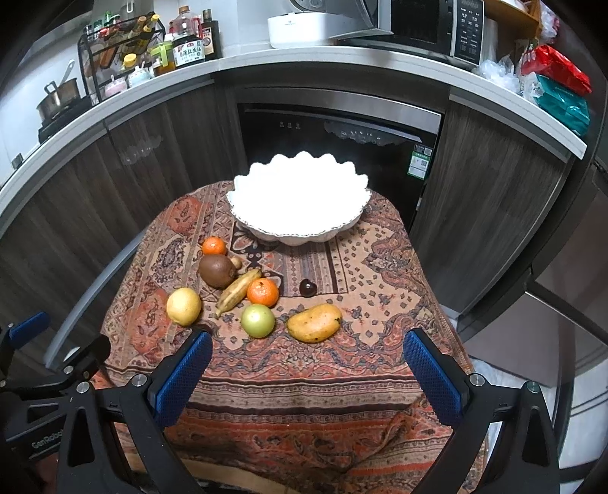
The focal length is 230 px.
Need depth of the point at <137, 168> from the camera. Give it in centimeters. 46.3
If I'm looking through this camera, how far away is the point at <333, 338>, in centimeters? 32.3
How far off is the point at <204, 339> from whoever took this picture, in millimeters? 101
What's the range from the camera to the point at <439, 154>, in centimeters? 43.2
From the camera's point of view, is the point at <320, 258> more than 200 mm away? yes
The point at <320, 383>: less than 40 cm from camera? yes
